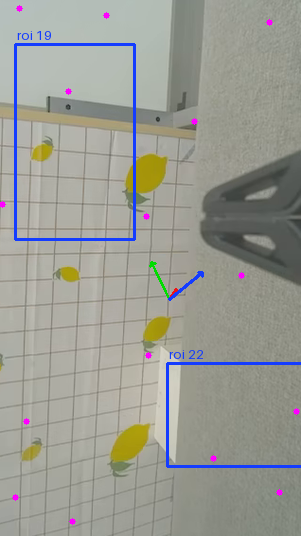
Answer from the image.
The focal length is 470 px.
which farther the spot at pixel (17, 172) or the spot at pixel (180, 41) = The spot at pixel (180, 41)
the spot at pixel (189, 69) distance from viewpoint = 1125 mm
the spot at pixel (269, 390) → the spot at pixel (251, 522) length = 115 mm
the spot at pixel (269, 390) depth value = 344 mm
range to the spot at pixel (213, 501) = 433 mm
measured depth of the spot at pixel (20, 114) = 823 mm
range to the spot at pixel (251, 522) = 374 mm
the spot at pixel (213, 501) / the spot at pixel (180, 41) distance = 1026 mm
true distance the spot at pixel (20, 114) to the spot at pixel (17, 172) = 102 mm
